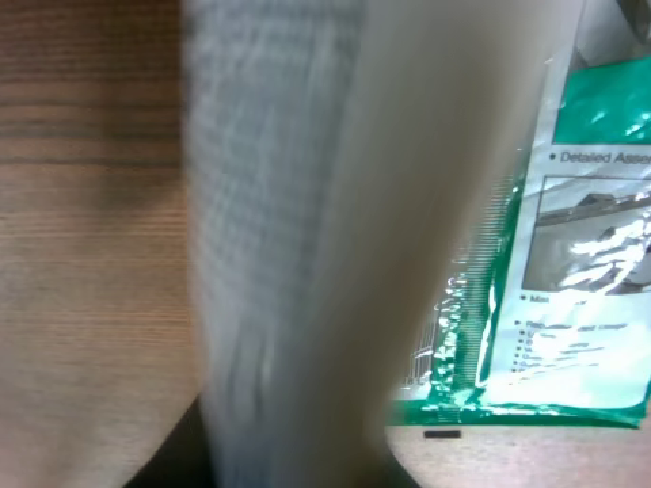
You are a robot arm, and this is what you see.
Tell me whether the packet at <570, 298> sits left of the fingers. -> No
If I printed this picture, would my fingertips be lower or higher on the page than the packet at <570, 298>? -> Lower
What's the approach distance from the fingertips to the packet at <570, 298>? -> 5.2cm
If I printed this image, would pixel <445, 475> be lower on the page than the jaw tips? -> Yes
